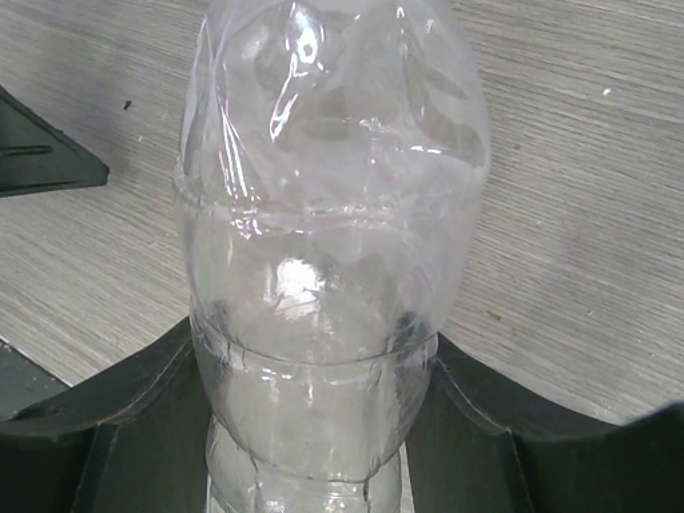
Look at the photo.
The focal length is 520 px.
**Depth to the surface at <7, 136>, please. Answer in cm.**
27.5 centimetres

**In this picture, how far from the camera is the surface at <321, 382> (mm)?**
105 millimetres

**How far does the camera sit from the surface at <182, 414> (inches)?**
4.0 inches

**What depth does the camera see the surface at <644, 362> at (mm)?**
253 millimetres

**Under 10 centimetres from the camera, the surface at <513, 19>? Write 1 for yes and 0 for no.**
0

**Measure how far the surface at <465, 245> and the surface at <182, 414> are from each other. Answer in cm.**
20.4 centimetres

